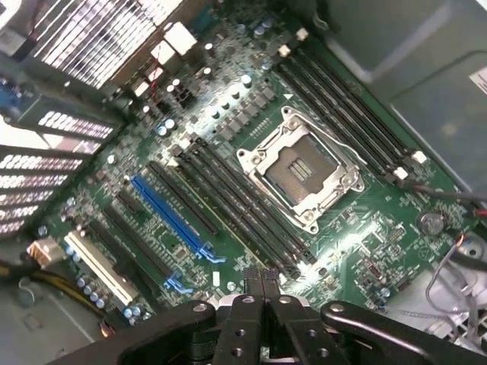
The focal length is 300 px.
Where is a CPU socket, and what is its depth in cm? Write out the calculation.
Position in the image: (300, 166)
Endpoints: (270, 133), (336, 202)
Size in pixels = √((336 − 270)² + (202 − 133)²) = 95 px
Physical size ≈ 8.5 cm
Distance from the camera = focal length × physical size / size in pixels = 300 × 8.5 / 95 = 26.8 cm
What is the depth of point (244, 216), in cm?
27.6
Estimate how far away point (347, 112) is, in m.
0.266
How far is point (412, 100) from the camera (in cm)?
23.0
